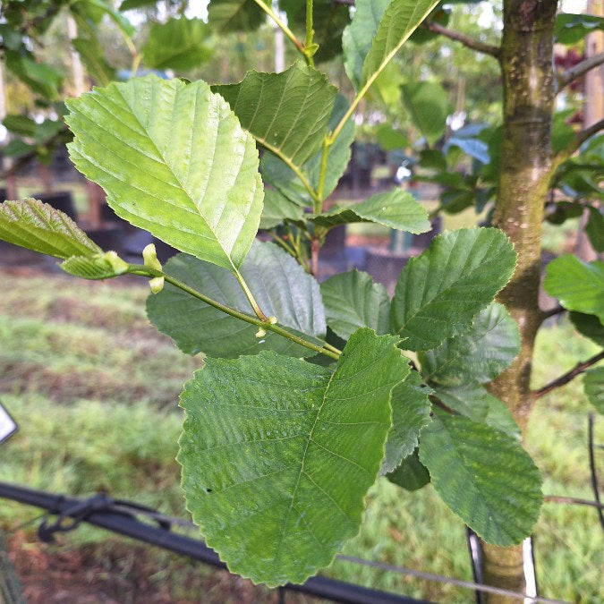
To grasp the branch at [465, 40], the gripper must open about 6 millimeters.
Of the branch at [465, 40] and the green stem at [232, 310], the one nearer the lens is the green stem.
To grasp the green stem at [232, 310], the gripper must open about 3 millimeters.
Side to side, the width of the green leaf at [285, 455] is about 86 millimeters.
